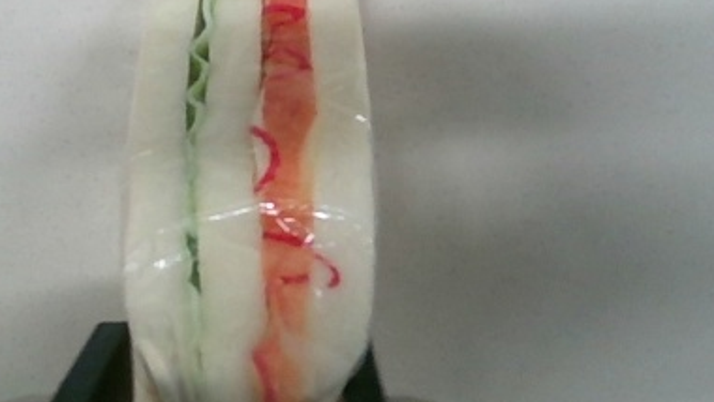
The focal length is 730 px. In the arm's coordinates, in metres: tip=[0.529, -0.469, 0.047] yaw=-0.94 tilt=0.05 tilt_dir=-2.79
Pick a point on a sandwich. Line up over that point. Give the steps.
Sandwich: pixel (247, 228)
Where the gripper would land: (234, 357)
Error right in the image ≈ 0.005 m
Error up in the image ≈ 0.041 m
Image right, in the arm's axes = (cos(yaw), sin(yaw)) = (cos(-0.94), sin(-0.94)) = (0.590, -0.808)
Image up, in the arm's axes = (-sin(yaw), cos(yaw)) = (0.808, 0.590)
Move = error right · image right + error up · image up = 0.005 · (0.590, -0.808) + 0.041 · (0.808, 0.590) = (0.036, 0.020) m
New position = tip + move = (0.529, -0.469) + (0.036, 0.020) = (0.565, -0.449) m
Length of the move = √(0.036² + 0.020²) = 0.041 m
Lined up to begin with (within 0.02 m)? 0.041 ≥ 0.02, so no
